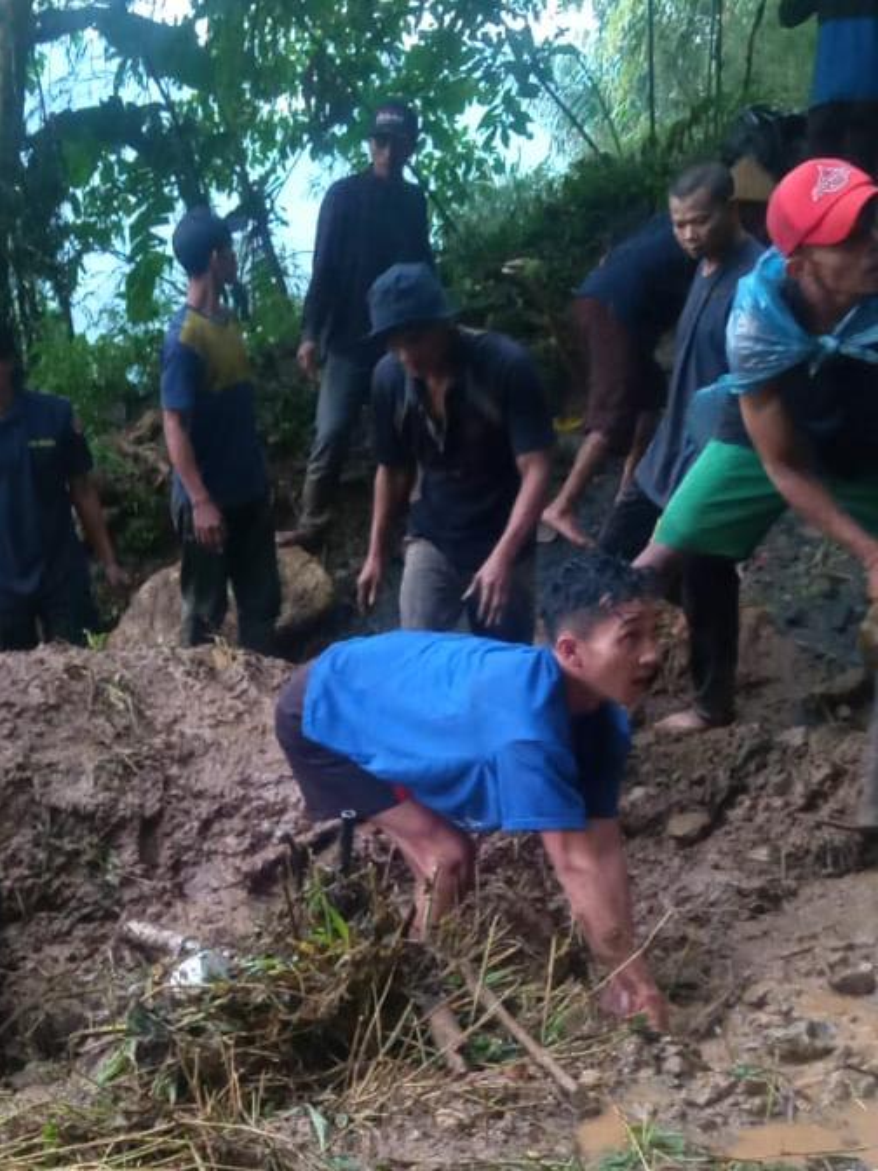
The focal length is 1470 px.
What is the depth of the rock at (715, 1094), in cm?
299.4
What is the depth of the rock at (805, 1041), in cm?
326.6
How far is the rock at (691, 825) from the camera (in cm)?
467.2
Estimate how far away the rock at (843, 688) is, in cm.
542.6
